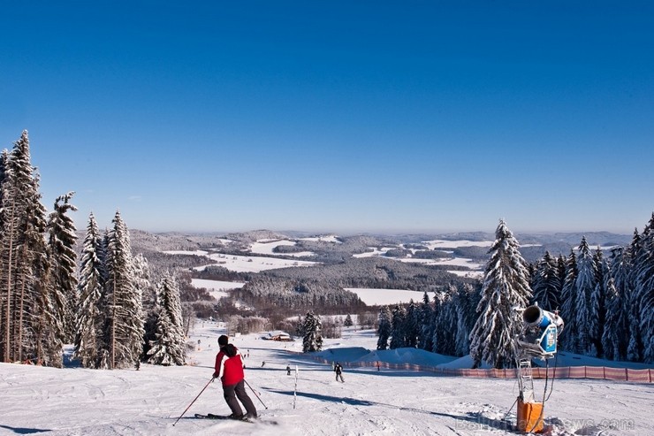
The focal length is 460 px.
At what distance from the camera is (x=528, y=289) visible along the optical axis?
3456 centimetres

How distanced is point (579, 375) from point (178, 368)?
2842 centimetres

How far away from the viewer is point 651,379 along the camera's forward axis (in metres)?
20.4

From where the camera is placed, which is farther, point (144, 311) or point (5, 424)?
point (144, 311)

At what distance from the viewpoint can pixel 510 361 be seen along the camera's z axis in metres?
32.2

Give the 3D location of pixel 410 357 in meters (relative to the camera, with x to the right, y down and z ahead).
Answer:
(9.35, 15.64, 51.47)

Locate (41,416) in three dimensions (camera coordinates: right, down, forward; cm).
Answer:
(-813, 563, 1306)

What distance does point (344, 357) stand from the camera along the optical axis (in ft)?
227

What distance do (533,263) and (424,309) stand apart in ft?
66.5

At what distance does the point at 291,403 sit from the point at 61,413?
693 centimetres

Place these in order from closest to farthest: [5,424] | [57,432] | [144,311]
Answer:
[57,432] → [5,424] → [144,311]

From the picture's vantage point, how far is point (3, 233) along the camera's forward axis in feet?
86.4

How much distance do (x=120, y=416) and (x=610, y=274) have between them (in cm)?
4486

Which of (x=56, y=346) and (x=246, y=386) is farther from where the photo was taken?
(x=56, y=346)

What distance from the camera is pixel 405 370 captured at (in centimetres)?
4006

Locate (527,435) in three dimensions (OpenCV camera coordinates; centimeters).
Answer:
(456, 495, 1047)

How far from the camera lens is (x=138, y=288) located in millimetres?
39625

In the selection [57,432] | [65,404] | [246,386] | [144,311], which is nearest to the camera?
[57,432]

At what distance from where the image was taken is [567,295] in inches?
1845

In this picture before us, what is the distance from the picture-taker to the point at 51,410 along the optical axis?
1391 cm

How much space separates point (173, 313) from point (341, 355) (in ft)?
116

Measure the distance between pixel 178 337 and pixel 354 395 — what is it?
2876cm

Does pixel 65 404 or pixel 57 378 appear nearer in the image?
pixel 65 404
